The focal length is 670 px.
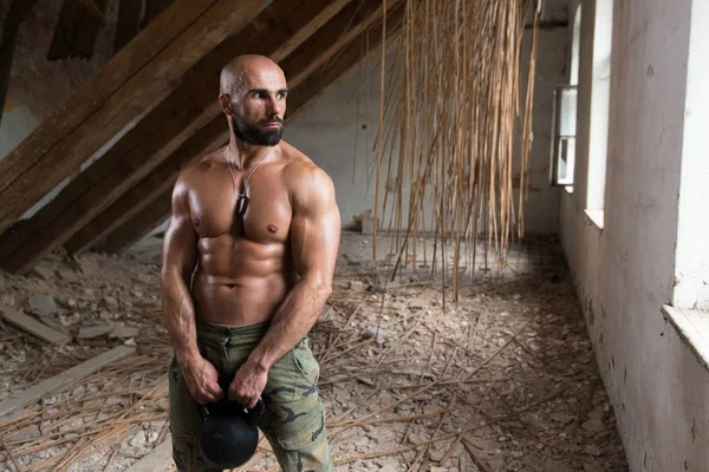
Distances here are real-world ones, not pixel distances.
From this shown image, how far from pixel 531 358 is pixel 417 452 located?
1.20 meters

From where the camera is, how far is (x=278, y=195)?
156 cm

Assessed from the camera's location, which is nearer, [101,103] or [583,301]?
[101,103]

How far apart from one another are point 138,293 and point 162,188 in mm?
774

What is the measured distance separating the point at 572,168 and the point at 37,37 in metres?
4.59

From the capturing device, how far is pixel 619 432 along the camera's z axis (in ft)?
8.57

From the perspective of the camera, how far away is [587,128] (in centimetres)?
430

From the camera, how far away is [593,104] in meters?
4.09

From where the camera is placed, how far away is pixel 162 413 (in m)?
2.88

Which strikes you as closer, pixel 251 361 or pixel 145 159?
pixel 251 361

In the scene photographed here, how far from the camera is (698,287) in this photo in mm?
1820

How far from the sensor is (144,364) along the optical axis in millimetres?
3439

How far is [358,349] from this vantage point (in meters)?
3.71

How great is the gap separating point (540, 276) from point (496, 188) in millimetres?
3384

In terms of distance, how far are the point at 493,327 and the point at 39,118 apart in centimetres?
414

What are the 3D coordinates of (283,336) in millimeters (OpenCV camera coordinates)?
(-165, 234, 1544)

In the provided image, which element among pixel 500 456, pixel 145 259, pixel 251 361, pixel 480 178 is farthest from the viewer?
pixel 145 259

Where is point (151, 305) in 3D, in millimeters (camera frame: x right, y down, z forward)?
(-1378, 470, 4539)

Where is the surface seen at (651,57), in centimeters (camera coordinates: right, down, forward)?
(98, -59, 220)

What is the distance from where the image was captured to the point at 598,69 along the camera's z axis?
409cm

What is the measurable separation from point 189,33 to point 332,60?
2.26 metres

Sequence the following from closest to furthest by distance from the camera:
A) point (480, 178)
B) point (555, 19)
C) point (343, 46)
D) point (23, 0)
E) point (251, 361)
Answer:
point (251, 361) < point (480, 178) < point (23, 0) < point (343, 46) < point (555, 19)
